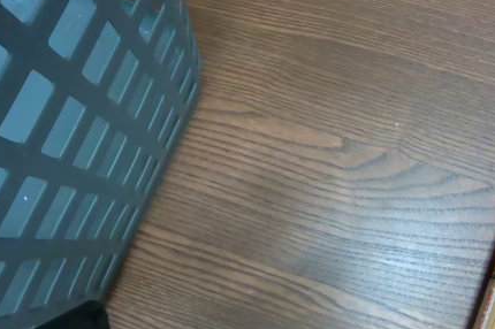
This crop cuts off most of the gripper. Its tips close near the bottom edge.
If I want the fingers aimed exactly at the basket seen at [46, 131], how do I shift them without going forward?
[A] right: 10.2 cm, down: 2.8 cm [B] left: 10.2 cm, up: 2.8 cm [C] left: 10.2 cm, down: 2.8 cm [D] right: 10.2 cm, up: 2.8 cm
[B]
What's the along-axis gap between the gripper tips and the basket seen at [46, 131]?
[A] 1.7 cm [B] 7.3 cm [C] 3.5 cm [D] 0.8 cm
[B]
